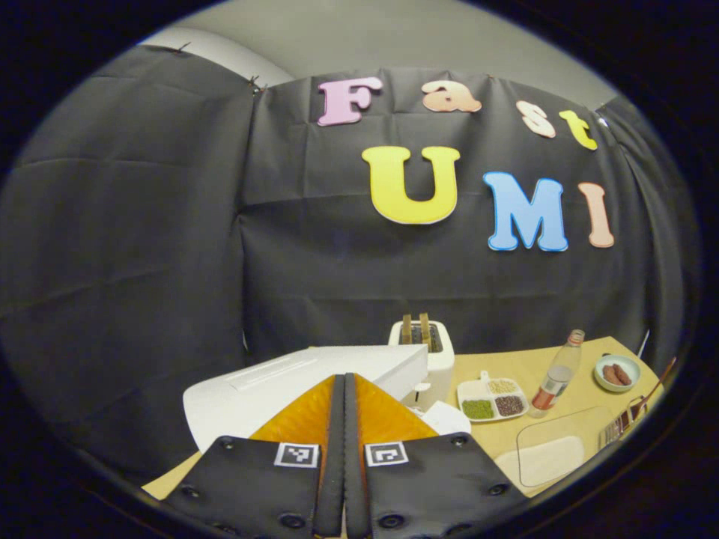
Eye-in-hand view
The 3D distance between point (x=451, y=249) and point (x=299, y=257) comes to 54 centimeters.
The distance from the camera to point (x=288, y=162) is 86 centimeters.
Measured from the camera, the farther of point (x=503, y=311) and point (x=255, y=156) is point (x=255, y=156).
The camera depth at point (x=451, y=249) is 75 centimeters.
Point (x=299, y=257) has a depth from the camera of 86 centimeters.
